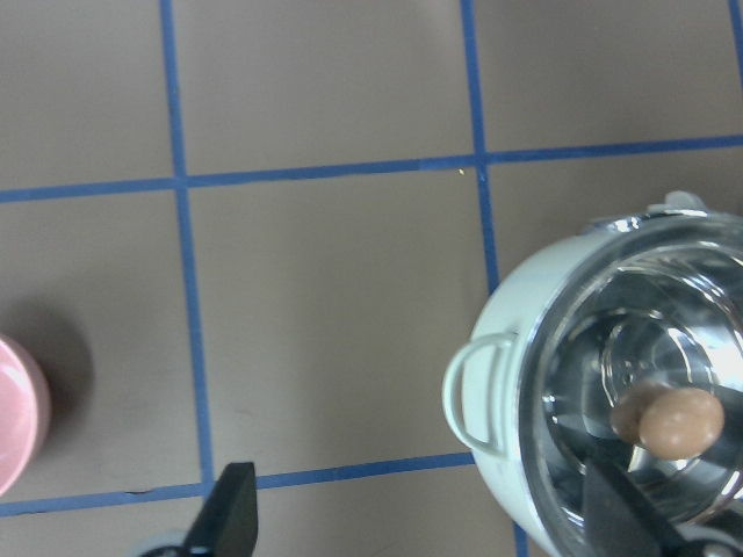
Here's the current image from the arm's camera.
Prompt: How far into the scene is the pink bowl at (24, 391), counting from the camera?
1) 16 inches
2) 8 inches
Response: 1)

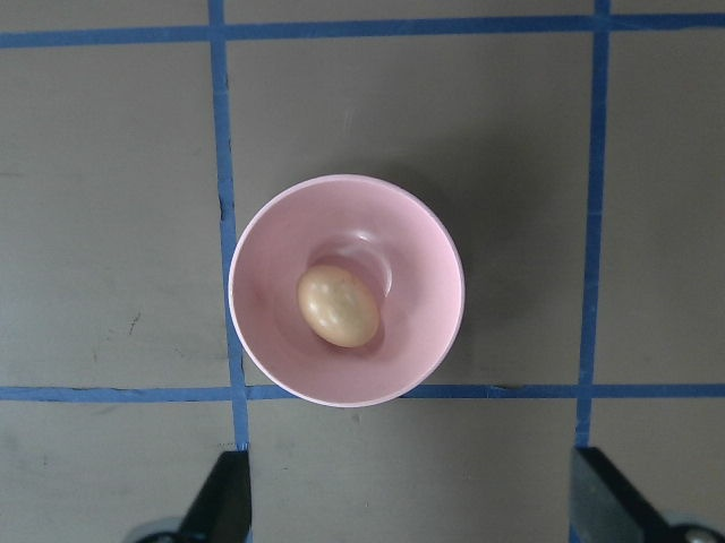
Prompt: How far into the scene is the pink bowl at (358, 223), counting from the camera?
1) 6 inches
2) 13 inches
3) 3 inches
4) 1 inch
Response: 2)

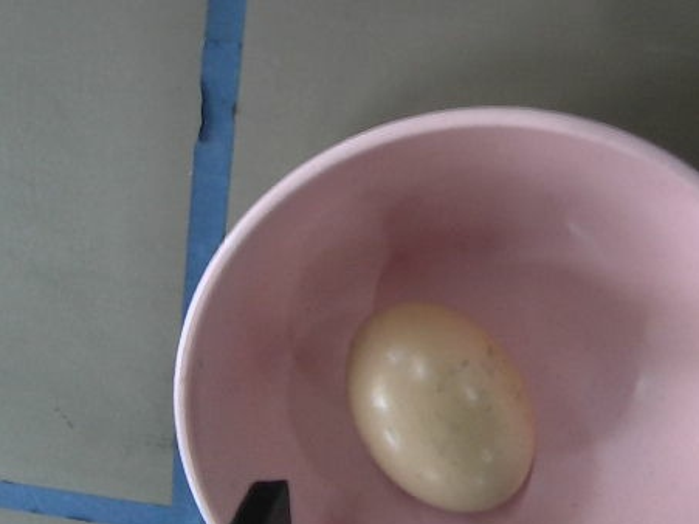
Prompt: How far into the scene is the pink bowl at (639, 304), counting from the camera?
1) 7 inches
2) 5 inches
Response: 1)

